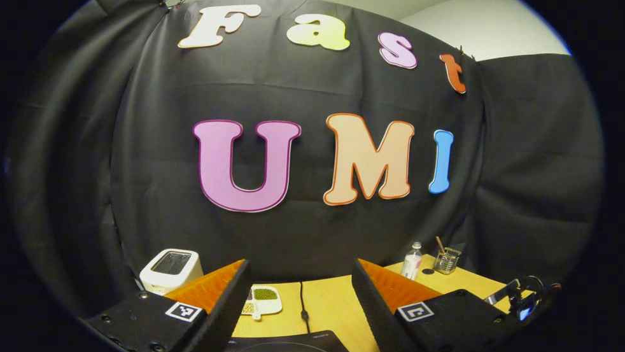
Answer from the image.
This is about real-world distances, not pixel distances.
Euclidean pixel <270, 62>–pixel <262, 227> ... 55.0 centimeters
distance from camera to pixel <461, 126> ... 71.8 centimeters
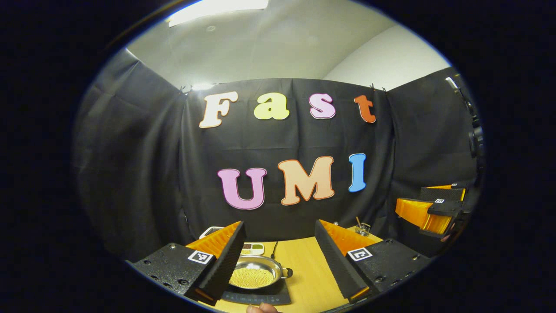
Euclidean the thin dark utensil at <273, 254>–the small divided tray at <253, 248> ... 13.8 centimeters
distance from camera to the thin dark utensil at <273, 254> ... 59.2 centimeters
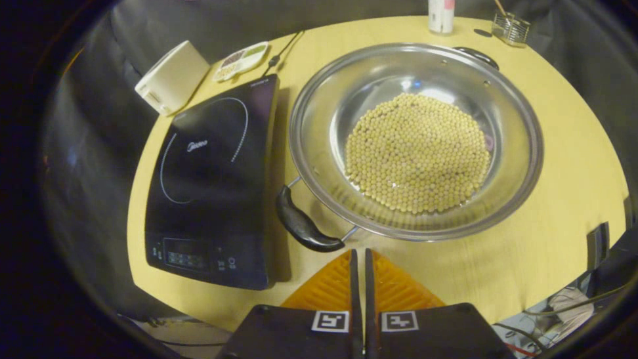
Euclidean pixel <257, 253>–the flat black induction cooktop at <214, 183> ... 11.6 centimeters
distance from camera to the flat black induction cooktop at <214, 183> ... 24.6 centimeters
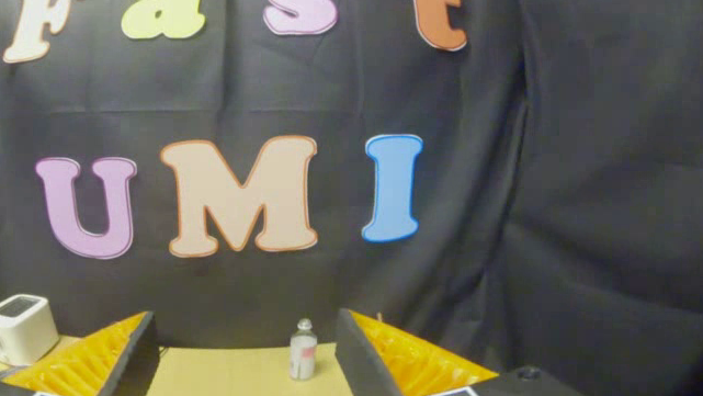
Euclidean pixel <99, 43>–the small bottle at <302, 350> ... 98.6 centimeters
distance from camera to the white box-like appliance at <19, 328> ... 47.1 centimeters
